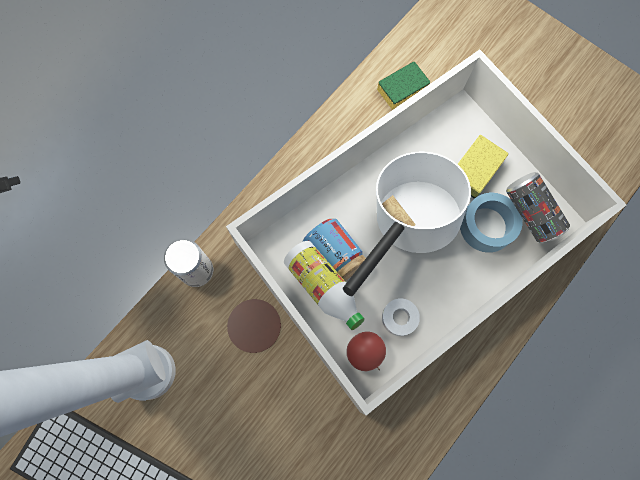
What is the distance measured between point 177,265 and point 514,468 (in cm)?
124.8

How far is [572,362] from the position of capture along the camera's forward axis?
1701 mm

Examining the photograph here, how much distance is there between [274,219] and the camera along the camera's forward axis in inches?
41.95

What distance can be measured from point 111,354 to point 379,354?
50.0cm

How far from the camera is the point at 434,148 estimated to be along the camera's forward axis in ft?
3.70

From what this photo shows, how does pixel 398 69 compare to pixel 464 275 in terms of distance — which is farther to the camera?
pixel 398 69

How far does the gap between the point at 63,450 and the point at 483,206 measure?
35.55 inches

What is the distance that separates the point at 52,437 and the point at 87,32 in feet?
5.14

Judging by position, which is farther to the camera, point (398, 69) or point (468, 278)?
point (398, 69)

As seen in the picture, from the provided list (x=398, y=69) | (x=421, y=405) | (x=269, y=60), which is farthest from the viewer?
(x=269, y=60)

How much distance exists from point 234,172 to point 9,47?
969 millimetres

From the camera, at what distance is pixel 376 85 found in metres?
1.17

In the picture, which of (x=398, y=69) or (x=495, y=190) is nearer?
(x=495, y=190)

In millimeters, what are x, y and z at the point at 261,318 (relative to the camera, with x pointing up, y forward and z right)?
(-150, 1032, -112)

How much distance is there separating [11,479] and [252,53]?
5.030ft

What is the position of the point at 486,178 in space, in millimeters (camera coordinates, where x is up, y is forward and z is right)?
(122, 1073, 330)

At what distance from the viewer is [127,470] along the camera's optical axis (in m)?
0.95

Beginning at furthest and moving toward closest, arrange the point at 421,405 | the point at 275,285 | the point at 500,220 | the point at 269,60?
the point at 269,60 → the point at 500,220 → the point at 421,405 → the point at 275,285

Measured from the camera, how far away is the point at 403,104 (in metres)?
1.02

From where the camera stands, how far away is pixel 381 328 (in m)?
1.03

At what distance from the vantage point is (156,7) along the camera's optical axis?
2025 mm

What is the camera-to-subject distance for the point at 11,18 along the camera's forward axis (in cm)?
200.6

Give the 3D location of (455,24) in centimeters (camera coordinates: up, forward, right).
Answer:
(48.2, 121.1, 30.3)
